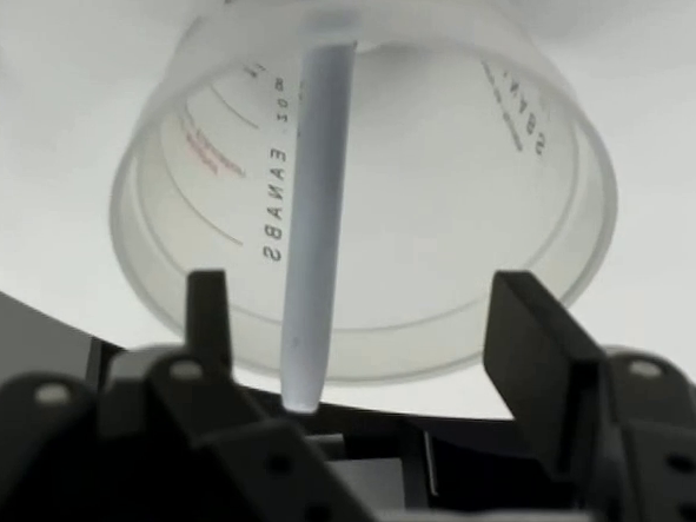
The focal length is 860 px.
- Along the viewing direction, how far away is the spot at (x=632, y=390)?
(A) 61 mm
(B) 127 mm
(C) 14 mm
(D) 29 mm
- (B)
- What distance separates the spot at (x=15, y=85) from the camera?
(A) 180 mm
(B) 272 mm
- (B)
- Of the spot at (x=315, y=493) and the spot at (x=604, y=430), which sits deeper in the scene?
(A) the spot at (x=315, y=493)
(B) the spot at (x=604, y=430)
- (B)
- Let me know the depth of the spot at (x=93, y=54).
(A) 265 mm
(B) 488 mm
- (A)
- what is distance of the spot at (x=371, y=402) to the camera
(A) 777 mm
(B) 1444 mm
(C) 2684 mm
(D) 418 mm
- (D)
- Using depth, how far is the spot at (x=15, y=85) from the spot at (x=223, y=430)?
(A) 382 mm
(B) 209 mm
- (B)
- For this image, is the spot at (x=223, y=430) less than 50 mm away from the camera?
(A) Yes
(B) No
- (B)
